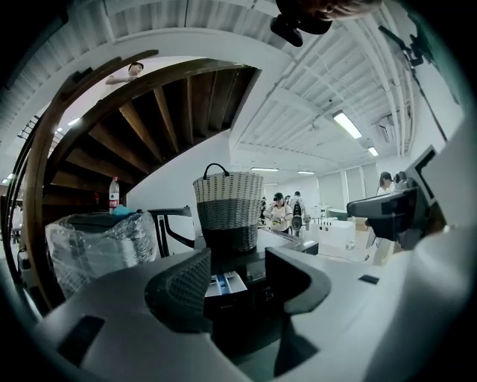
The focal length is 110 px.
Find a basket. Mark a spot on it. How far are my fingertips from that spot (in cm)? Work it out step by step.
Where the fingertips would meet: at (245, 243), depth ≈ 11.0 cm
Basket: at (229, 203), depth ≈ 54.9 cm
Forward = object depth − fingertip depth = 54.9 − 11.0 = 43.9 cm
Right of the fingertips ≈ -5.0 cm
Down from the fingertips ≈ 0.3 cm
Straight-line distance = √(forward² + right² + down²) = √(43.9² + (-5.0)² + 0.3²) = 44.2 cm
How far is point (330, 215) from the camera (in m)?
4.423
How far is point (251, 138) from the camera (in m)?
2.585
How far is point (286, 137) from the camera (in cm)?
250.3
